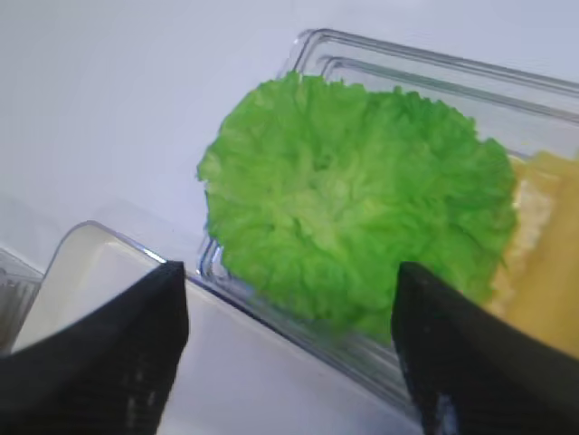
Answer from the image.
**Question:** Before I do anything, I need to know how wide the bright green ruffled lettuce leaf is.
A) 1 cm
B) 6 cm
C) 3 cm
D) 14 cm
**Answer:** D) 14 cm

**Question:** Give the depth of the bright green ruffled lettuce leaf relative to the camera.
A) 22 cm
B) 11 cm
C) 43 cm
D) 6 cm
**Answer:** A) 22 cm

